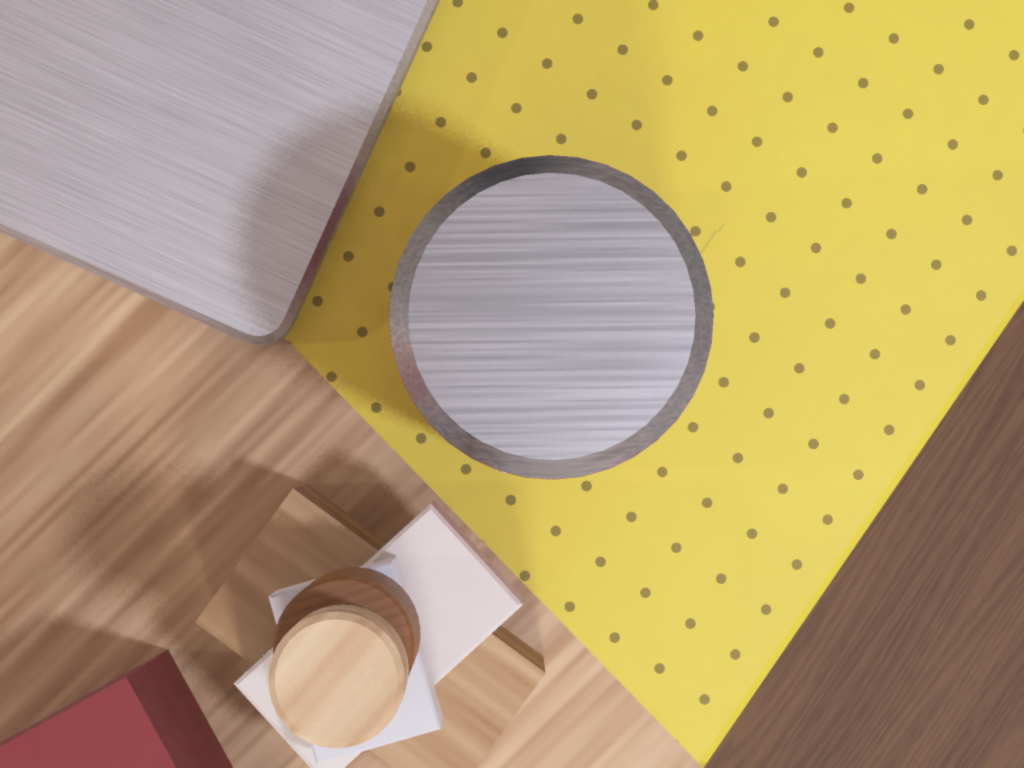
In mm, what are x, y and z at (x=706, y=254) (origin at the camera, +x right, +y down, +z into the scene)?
(48, -32, 643)

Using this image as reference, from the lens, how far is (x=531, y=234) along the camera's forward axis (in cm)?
52.1

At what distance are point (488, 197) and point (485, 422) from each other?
0.149 feet

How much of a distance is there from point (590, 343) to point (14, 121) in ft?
0.607

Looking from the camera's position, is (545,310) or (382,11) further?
(382,11)

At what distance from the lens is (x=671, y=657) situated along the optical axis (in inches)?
25.26

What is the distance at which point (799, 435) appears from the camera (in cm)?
64.2

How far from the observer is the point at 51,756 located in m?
0.571

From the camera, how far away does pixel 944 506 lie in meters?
1.336

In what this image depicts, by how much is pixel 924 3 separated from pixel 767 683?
2.411 feet

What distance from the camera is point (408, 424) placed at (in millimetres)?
642

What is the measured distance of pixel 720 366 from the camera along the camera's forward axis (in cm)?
64.3

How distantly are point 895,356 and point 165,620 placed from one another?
0.193m

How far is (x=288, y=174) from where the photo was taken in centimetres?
63.1

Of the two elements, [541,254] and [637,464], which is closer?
[541,254]

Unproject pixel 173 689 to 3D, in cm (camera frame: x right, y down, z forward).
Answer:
(-8.1, 7.3, 61.9)

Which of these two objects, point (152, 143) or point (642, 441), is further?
point (152, 143)
